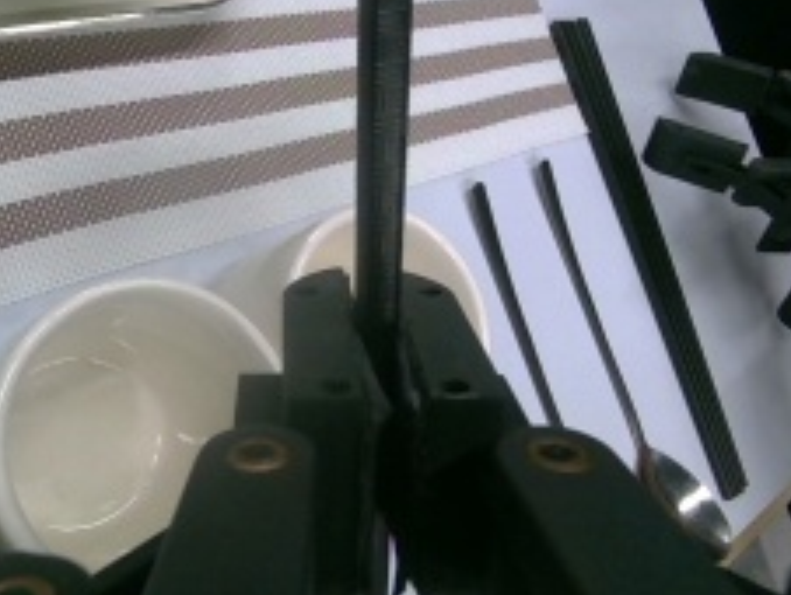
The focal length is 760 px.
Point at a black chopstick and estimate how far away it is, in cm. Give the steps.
Location: (572, 33)
Edge pixels: (568, 21), (738, 492)
Span in pixels = √((738 − 568)² + (492 − 21)²) = 501 px
True span ≈ 23.7 cm
Depth = focal length × true span / span in pixels = 760 × 23.7 / 501 = 36.0 cm
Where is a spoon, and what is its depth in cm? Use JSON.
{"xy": [666, 470], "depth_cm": 32.5}
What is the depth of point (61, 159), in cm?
21.6
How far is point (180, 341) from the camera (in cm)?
17.3
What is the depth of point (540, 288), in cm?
31.6
